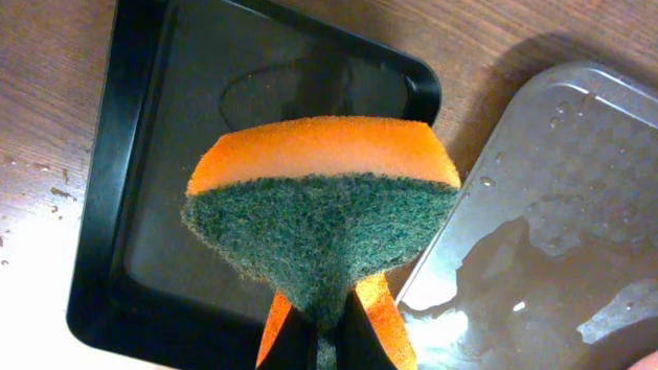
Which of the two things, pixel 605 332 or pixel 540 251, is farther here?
pixel 605 332

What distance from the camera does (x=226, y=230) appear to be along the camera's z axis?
70mm

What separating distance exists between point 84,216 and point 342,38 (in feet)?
0.66

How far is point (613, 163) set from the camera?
257 millimetres

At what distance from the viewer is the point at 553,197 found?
26.5 centimetres

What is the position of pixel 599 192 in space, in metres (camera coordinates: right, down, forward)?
(0.214, 0.006, 0.264)

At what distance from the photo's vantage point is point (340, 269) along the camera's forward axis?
7.4 centimetres

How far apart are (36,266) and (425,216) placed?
1.103 ft

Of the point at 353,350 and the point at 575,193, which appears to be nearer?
the point at 353,350

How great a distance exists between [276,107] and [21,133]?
0.18 metres

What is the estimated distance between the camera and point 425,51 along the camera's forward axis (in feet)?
0.76

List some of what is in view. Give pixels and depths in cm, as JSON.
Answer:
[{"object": "brown tray", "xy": [560, 205], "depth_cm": 26.8}, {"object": "orange-green sponge", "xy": [324, 205], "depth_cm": 6.4}]

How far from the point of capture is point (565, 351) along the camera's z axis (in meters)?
0.32

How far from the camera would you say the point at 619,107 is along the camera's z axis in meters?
0.24

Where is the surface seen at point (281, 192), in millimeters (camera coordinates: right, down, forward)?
(-9, 1, 63)

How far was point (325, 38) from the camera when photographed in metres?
0.22

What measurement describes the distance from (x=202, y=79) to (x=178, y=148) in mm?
53

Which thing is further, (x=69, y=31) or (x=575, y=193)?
(x=575, y=193)
